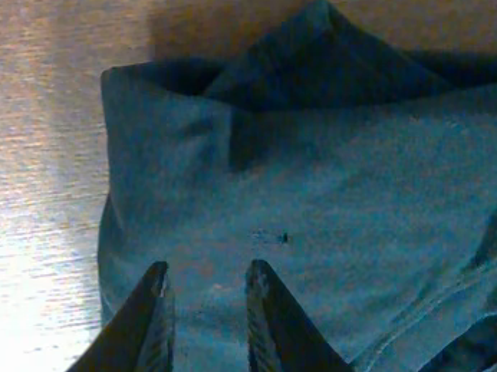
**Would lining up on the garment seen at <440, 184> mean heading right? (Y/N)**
Y.

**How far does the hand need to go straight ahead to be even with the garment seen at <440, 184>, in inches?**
It's 1.6 in.

